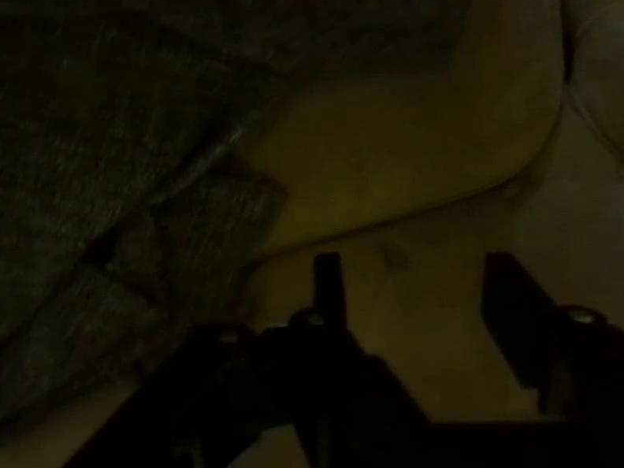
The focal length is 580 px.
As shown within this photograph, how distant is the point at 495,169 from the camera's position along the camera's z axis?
51.2cm

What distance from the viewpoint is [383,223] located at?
0.531 meters

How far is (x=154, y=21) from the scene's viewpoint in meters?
0.367

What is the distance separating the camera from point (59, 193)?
395 mm

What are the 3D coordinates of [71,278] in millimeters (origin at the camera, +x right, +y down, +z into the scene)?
(-178, 33, 429)

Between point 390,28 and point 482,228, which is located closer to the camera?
point 390,28

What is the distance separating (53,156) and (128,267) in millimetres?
100

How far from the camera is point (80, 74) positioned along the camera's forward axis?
37.3 centimetres

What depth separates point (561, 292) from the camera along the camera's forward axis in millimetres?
493

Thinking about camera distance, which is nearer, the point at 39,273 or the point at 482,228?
the point at 39,273

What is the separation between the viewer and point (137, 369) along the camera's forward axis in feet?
1.592

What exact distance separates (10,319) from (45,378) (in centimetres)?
5.9

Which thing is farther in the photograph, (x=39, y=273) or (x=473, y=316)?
(x=473, y=316)

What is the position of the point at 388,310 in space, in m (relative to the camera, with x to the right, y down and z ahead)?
(0.068, 0.068, 0.518)

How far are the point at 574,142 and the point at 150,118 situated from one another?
353mm

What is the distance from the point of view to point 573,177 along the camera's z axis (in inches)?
19.92

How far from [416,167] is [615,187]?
0.548 ft
